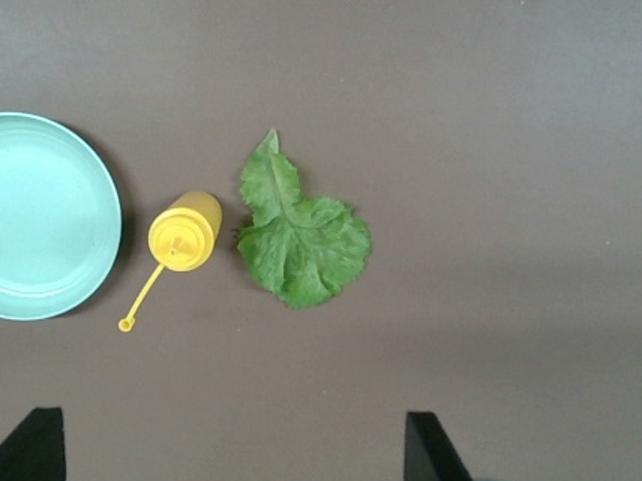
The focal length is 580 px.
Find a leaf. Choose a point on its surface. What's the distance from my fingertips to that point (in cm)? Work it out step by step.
Where the fingertips would meet: pixel (239, 424), depth ≈ 16.4 cm
Leaf: pixel (306, 247), depth ≈ 55.5 cm
Ahead = object depth - fingertip depth = 55.5 - 16.4 = 39.1 cm
Right of the fingertips ≈ 3.8 cm
Down from the fingertips ≈ -2.7 cm
Distance = √(ahead² + right² + down²) = √(39.1² + 3.8² + (-2.7)²) = 39.4 cm
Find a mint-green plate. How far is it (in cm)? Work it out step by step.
Location: (15, 210)
Edges: (16, 113), (16, 319)
Size in pixels = 319 - 113 = 206 px
Actual size ≈ 19.7 cm
Depth = focal length · actual size / size in pixels = 580 · 19.7 / 206 = 55.5 cm
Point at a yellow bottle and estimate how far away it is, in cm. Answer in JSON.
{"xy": [182, 234], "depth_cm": 41.1}
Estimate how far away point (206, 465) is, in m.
0.604
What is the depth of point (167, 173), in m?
0.558
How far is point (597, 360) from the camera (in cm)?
57.6
